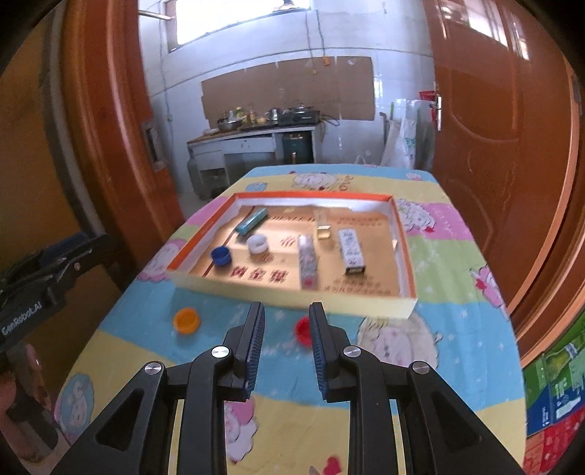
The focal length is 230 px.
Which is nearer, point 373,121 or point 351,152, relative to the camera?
point 373,121

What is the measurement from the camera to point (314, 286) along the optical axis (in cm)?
25.6

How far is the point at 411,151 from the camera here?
1292 millimetres

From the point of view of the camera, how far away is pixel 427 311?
0.21 m

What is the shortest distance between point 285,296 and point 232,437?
0.15 m

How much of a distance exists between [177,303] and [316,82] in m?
2.21

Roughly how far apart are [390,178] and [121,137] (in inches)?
22.93

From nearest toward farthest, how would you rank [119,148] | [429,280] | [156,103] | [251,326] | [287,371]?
1. [251,326]
2. [287,371]
3. [429,280]
4. [119,148]
5. [156,103]

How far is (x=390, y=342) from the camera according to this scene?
19.0 cm

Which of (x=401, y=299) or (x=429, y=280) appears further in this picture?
(x=429, y=280)

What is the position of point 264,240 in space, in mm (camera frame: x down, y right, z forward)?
(-14, -34, 318)

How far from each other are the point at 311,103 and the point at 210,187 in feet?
4.39

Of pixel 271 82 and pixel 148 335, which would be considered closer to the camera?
pixel 148 335

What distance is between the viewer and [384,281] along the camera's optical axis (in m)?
0.25

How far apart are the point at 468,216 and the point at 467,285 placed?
2.032ft

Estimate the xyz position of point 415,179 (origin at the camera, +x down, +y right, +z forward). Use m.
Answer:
(-0.181, 0.324, 0.491)

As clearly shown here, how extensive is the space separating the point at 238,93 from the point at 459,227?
2389 millimetres

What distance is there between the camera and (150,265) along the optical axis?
12.78 inches

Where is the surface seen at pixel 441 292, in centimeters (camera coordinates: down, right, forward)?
(5.0, 18.4, 22.3)

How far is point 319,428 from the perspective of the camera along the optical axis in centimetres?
13.7

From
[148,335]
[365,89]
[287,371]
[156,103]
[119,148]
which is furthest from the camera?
[156,103]

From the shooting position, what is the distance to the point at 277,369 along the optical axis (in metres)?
0.18

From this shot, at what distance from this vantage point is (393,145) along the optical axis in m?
1.30
